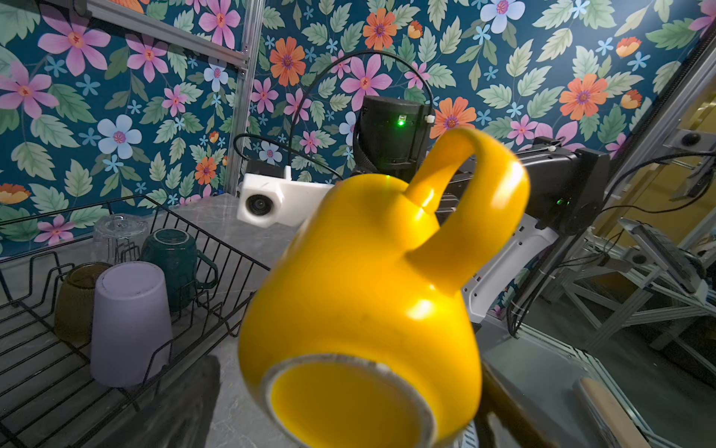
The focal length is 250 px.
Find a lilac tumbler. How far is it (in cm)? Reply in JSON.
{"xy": [129, 322], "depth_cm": 27.7}
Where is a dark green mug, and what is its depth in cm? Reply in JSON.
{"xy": [174, 260], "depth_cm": 37.9}
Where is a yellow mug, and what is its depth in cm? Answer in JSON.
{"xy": [360, 279], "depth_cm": 6.3}
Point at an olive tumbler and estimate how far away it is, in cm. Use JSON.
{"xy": [77, 302], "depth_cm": 31.4}
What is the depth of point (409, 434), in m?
0.07
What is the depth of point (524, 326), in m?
0.78
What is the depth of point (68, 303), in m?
0.32
